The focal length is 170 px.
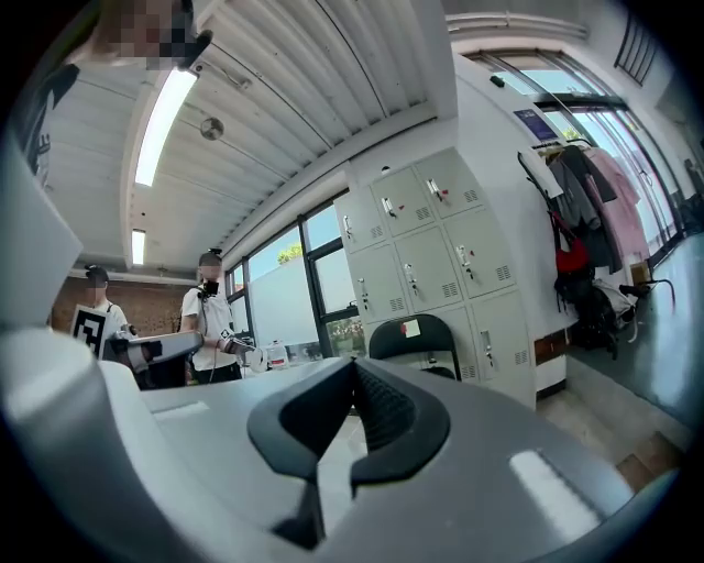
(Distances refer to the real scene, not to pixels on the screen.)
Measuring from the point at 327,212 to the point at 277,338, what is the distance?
6.649 ft

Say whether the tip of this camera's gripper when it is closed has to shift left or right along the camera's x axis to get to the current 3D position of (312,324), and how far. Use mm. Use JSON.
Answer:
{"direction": "left", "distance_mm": 544}

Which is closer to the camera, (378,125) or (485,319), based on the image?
(485,319)

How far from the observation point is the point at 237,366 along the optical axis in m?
1.02

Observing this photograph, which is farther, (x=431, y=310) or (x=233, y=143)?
(x=233, y=143)

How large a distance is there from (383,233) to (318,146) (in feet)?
5.07

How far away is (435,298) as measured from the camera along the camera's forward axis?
31.53 inches

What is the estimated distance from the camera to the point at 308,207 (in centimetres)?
218.9

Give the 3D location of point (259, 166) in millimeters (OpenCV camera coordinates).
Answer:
(-1159, -1331, 1605)

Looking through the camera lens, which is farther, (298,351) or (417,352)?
(298,351)

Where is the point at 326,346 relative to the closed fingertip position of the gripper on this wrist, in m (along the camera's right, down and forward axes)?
(-0.351, 0.789, 1.798)

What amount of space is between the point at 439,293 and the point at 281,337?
2.36 m

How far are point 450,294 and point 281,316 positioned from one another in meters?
2.31

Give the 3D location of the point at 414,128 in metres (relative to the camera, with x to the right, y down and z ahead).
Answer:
(0.626, -1.606, 1.368)

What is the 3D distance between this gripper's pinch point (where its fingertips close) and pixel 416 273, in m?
0.82

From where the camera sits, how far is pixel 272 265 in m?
2.60

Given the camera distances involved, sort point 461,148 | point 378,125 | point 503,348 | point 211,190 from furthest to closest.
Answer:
point 211,190 > point 378,125 > point 461,148 > point 503,348

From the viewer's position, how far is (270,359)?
2110 mm

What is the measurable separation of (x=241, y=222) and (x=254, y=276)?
1.01 metres

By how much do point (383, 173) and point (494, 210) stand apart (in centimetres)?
91.9

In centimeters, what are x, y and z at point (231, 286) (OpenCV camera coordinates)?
(-289.5, 21.0, 334.2)

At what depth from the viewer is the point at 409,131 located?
4.559ft

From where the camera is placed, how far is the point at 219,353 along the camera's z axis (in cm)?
83.7

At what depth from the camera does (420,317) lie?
0.79m

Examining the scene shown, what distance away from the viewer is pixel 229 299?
3234mm

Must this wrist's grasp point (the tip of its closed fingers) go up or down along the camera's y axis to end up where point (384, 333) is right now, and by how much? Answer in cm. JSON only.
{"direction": "down", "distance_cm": 24.8}

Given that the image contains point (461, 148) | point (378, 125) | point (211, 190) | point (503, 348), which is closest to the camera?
point (503, 348)
